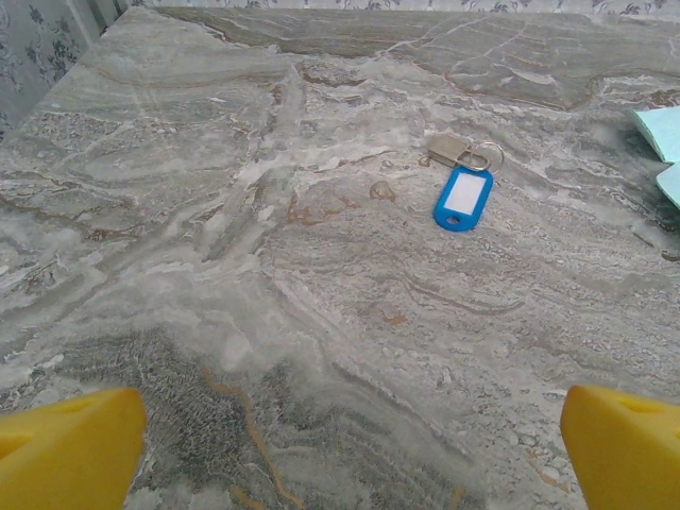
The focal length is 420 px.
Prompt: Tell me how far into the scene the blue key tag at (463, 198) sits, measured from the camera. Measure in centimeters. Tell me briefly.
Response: In this image, the depth of the blue key tag at (463, 198) is roughly 21.3 cm.

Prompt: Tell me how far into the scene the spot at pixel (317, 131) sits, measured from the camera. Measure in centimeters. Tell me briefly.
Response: In this image, the depth of the spot at pixel (317, 131) is roughly 25.3 cm.

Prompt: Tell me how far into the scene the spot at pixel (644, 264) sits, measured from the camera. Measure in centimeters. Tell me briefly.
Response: In this image, the depth of the spot at pixel (644, 264) is roughly 18.8 cm.

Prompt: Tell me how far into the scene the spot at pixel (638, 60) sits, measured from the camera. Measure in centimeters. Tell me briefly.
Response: In this image, the depth of the spot at pixel (638, 60) is roughly 29.5 cm.

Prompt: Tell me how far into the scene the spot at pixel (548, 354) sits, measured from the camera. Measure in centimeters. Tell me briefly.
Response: In this image, the depth of the spot at pixel (548, 354) is roughly 16.3 cm.

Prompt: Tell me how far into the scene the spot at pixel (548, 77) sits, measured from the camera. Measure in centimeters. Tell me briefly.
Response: In this image, the depth of the spot at pixel (548, 77) is roughly 28.4 cm.

